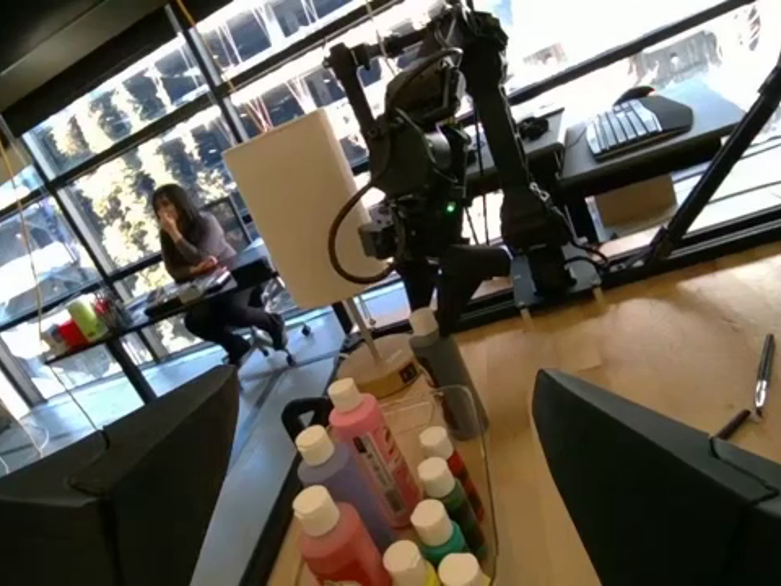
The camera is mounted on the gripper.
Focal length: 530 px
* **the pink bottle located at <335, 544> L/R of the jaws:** Left
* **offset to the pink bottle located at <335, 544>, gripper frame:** 0.010 m to the left, 0.228 m down, 0.187 m forward
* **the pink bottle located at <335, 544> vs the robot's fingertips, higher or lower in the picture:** Lower
